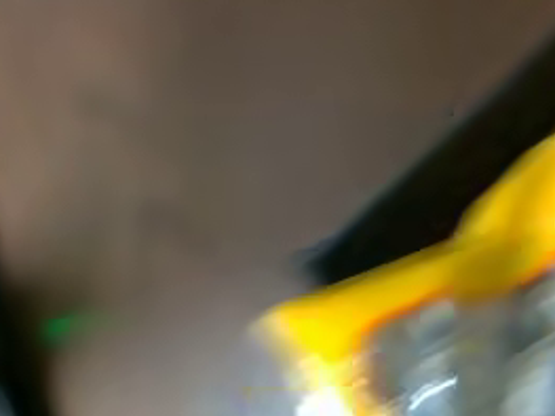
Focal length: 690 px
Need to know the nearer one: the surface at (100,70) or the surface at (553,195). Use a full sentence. Looking at the surface at (100,70) and the surface at (553,195), what sits nearer the lens is the surface at (553,195).
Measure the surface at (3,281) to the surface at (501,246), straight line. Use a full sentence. The direct distance between the surface at (3,281) and the surface at (501,246) works out to 0.414 m.
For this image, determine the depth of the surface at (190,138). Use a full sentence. The surface at (190,138) has a depth from the camera of 0.347 m.
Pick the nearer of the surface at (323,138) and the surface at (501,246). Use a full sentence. Between the surface at (501,246) and the surface at (323,138), the nearer to the camera turns out to be the surface at (501,246).
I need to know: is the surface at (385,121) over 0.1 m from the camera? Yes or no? Yes.
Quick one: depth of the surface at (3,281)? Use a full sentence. Seen from the camera, the surface at (3,281) lies at a depth of 0.481 m.
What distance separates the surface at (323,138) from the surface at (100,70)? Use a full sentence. The Euclidean distance from the surface at (323,138) to the surface at (100,70) measures 0.174 m.
